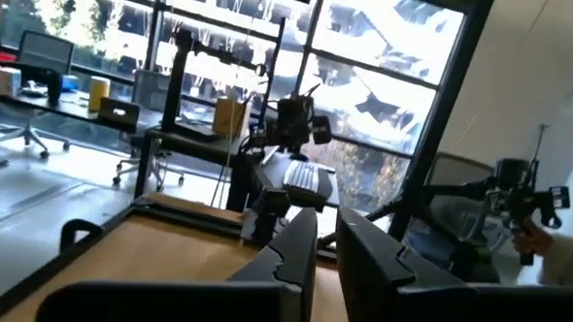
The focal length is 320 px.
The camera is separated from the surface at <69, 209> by 7.9 feet.
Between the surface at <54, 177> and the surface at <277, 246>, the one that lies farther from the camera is the surface at <54, 177>.
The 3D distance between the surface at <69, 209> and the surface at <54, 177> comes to 2.0 feet.
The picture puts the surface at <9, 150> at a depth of 10.1 feet.
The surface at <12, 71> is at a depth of 8.3 feet.
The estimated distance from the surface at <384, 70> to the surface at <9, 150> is 12.3 feet.
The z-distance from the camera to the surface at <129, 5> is 10.3 feet.
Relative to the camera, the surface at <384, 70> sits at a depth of 10.3 feet.
